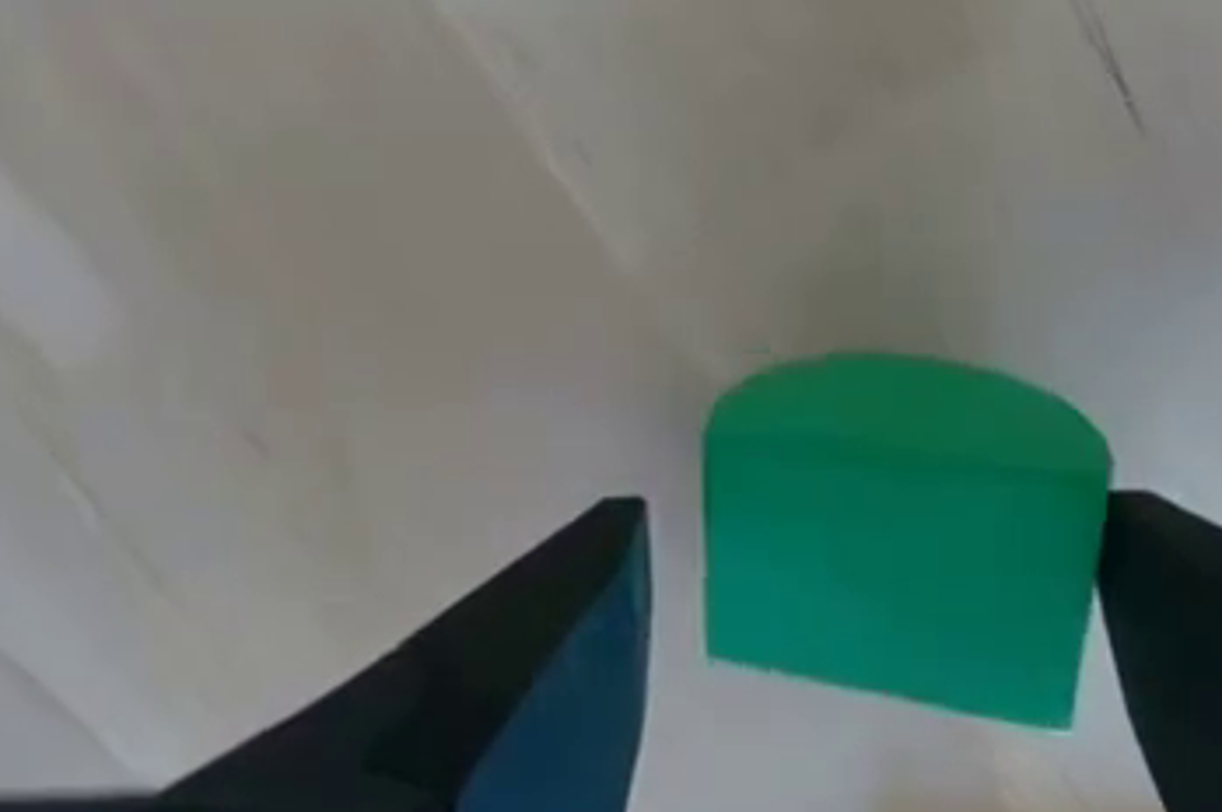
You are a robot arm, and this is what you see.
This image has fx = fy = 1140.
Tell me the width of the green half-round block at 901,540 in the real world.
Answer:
approx. 0.037 metres
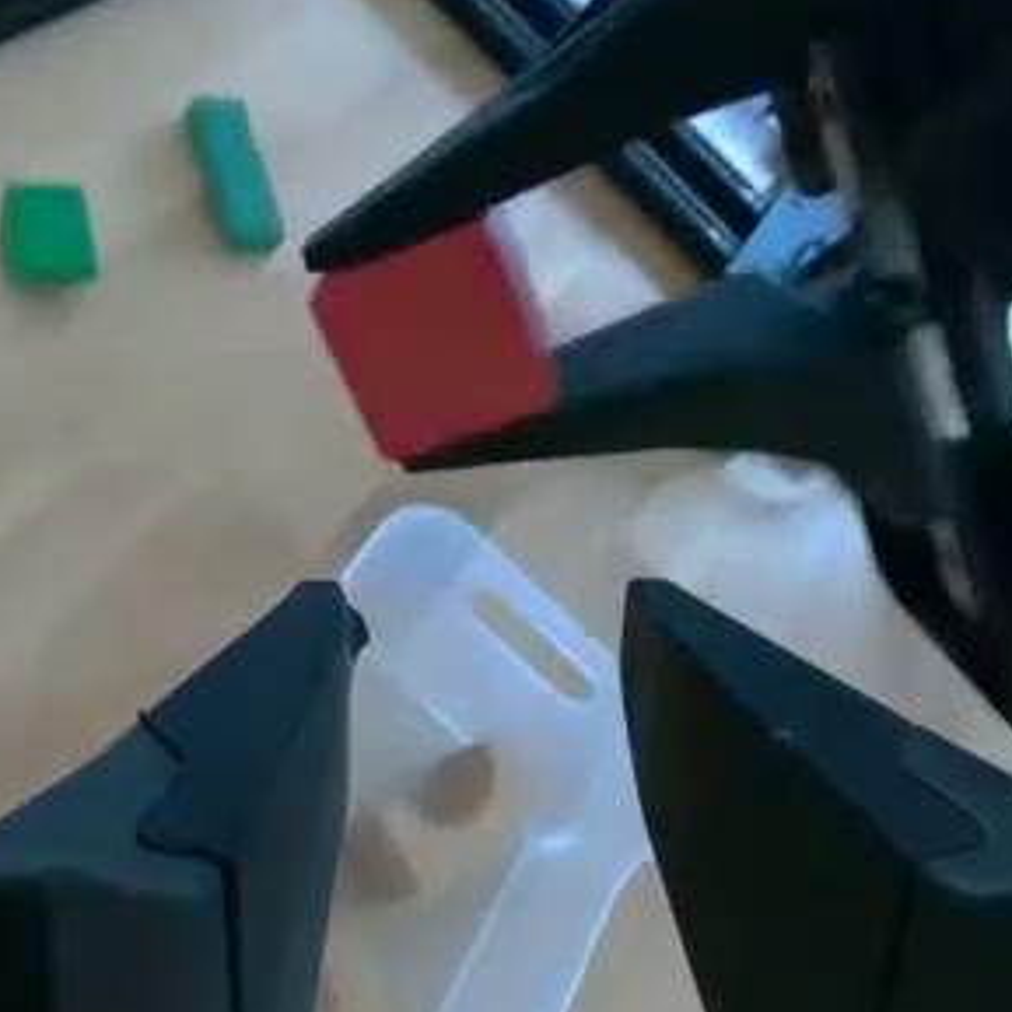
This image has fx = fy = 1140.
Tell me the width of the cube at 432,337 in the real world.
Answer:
approx. 0.031 metres
